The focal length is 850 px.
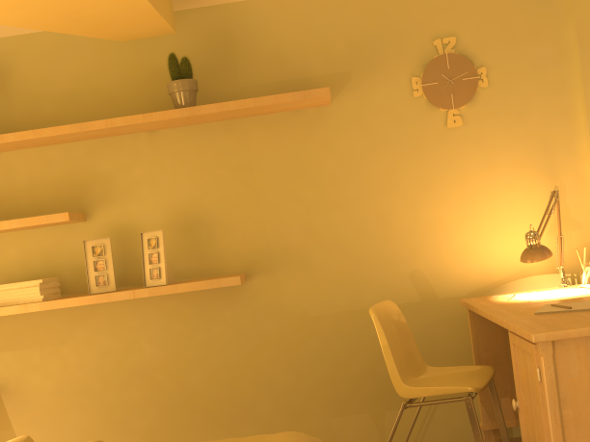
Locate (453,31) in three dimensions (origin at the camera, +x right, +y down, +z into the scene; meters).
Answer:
(0.76, -0.91, 4.21)

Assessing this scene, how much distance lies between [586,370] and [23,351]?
277 centimetres

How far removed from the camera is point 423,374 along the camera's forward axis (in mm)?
3830

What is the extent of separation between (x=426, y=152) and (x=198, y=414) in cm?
172

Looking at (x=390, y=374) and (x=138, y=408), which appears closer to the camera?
(x=390, y=374)

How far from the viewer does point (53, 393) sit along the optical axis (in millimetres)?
4251

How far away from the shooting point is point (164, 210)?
13.9 feet

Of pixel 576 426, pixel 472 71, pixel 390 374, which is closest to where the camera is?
pixel 576 426

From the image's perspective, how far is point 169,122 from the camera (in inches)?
160

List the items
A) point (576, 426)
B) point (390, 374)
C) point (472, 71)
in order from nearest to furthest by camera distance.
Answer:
1. point (576, 426)
2. point (390, 374)
3. point (472, 71)

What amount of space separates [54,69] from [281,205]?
132cm

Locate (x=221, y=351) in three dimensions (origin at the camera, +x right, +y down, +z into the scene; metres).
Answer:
(-0.37, 0.65, 4.23)

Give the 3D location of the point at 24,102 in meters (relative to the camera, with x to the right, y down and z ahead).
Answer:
(-1.35, -0.59, 4.27)

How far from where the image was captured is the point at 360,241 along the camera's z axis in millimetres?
4214

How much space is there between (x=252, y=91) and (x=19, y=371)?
72.0 inches

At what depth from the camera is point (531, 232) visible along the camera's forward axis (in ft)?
12.2

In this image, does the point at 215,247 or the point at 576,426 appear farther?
the point at 215,247

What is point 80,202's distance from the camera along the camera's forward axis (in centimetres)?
426

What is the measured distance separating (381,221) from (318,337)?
25.7 inches

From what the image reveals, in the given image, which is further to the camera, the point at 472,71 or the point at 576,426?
the point at 472,71

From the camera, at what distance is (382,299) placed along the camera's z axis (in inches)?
166

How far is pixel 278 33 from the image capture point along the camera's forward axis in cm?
424

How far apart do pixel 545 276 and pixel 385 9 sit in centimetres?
152
